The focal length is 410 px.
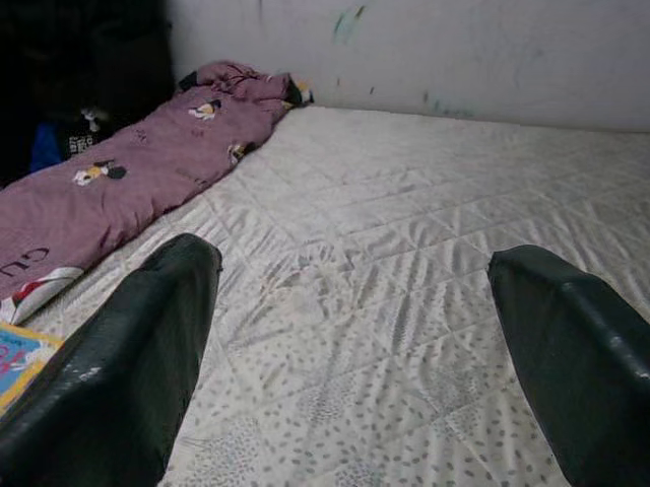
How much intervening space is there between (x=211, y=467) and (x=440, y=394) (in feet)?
0.882

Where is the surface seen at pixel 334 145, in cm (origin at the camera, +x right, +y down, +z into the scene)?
(3.0, -26.3, 117.0)

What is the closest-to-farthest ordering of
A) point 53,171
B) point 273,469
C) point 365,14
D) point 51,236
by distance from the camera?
point 273,469, point 51,236, point 53,171, point 365,14

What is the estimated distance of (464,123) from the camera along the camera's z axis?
4.334 feet

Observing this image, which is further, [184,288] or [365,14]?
[365,14]

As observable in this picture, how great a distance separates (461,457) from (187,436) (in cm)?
29.5

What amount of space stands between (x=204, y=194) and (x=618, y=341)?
93.4 centimetres

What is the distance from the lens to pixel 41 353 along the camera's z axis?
0.539m

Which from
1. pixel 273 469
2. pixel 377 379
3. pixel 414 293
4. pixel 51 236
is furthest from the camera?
pixel 51 236

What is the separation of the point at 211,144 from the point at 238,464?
86.5 centimetres

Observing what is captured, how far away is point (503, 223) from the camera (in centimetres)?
81.7

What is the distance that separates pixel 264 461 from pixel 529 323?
417 millimetres

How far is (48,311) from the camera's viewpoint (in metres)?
0.623

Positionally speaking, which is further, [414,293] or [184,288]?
[414,293]

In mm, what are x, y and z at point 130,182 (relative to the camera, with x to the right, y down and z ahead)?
(-441, -128, 940)

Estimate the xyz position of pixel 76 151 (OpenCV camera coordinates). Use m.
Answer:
(-0.896, -0.314, 1.491)

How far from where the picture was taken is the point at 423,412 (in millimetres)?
473

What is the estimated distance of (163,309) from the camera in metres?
0.068

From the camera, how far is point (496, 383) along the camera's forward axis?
0.506m

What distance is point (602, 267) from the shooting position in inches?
27.52

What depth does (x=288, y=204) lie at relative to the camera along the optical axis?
0.886 meters

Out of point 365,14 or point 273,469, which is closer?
point 273,469

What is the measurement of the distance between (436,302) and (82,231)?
2.095ft
